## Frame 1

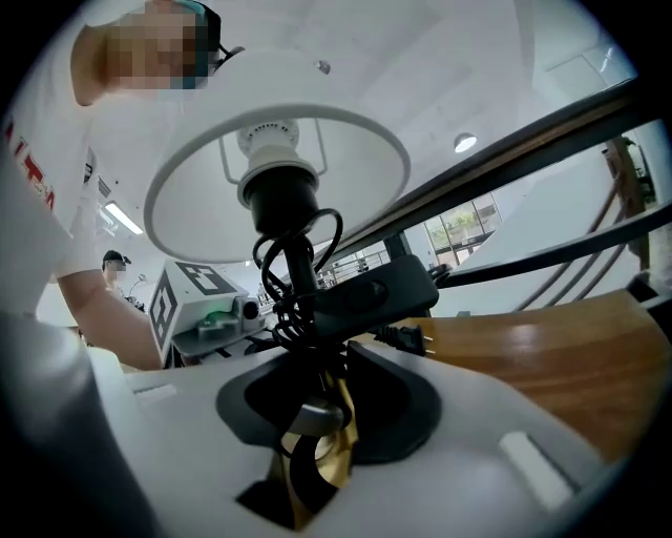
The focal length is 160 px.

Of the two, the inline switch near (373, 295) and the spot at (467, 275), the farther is the spot at (467, 275).
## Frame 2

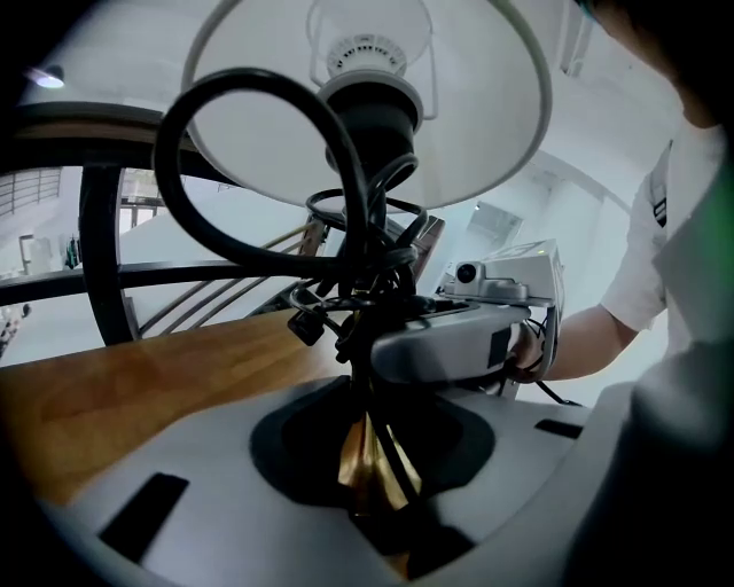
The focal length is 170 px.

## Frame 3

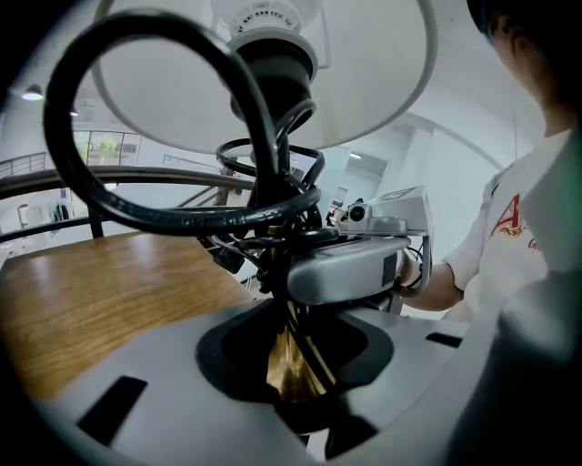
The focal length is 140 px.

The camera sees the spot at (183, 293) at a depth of 35.2 cm.
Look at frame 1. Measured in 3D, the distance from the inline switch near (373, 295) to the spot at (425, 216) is 35.0 cm.
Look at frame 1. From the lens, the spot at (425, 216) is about 34.7 cm away.
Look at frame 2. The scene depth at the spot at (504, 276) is 13.1 cm.
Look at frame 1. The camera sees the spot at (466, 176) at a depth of 23.7 cm.
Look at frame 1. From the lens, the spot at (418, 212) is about 35.4 cm away.
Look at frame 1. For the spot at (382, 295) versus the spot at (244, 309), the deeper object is the spot at (244, 309).
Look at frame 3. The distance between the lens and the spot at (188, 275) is 42.8 cm.
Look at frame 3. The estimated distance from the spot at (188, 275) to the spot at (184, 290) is 7.9 cm.
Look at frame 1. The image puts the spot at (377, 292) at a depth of 9.4 cm.
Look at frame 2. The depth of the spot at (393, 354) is 7.1 cm.
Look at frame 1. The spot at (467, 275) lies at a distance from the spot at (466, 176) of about 22.1 cm.
